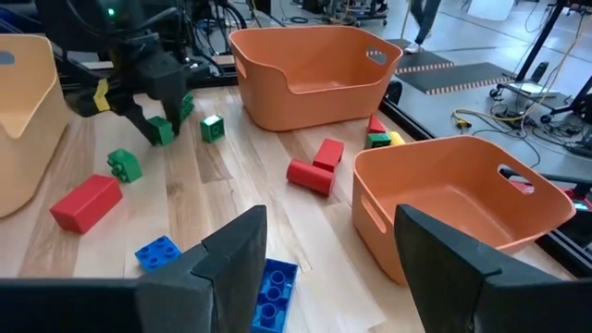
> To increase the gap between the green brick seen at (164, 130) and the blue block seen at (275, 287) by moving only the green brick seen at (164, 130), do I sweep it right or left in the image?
Left.
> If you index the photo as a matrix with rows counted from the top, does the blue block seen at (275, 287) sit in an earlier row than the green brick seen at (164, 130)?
No.
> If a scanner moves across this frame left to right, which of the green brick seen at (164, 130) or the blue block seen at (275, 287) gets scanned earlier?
The green brick.
